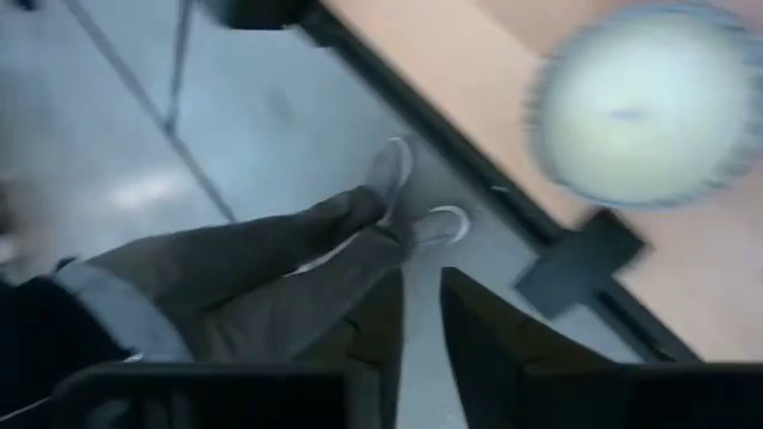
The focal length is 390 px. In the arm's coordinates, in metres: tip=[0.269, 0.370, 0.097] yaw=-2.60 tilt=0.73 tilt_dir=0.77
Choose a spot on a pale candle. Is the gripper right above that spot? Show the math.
Pale candle: at (645, 107)
Where the gripper would land: (543, 183)
Error right in the picture ≈ 0.033 m
Error up in the picture ≈ 0.043 m
Picture right, in the arm's axes = (cos(yaw), sin(yaw)) = (cos(-2.60), sin(-2.60)) = (-0.857, -0.516)
Picture up, in the arm's axes = (-sin(yaw), cos(yaw)) = (0.516, -0.857)
Move = error right · picture right + error up · picture up = 0.033 · (-0.857, -0.516) + 0.043 · (0.516, -0.857) = (-0.006, -0.054) m
New position = tip + move = (0.269, 0.370) + (-0.006, -0.054) = (0.263, 0.316) m
Length of the move = √((-0.006)² + (-0.054)²) = 0.054 m
Lined up (within 0.02 m)? 0.054 ≥ 0.02, so no
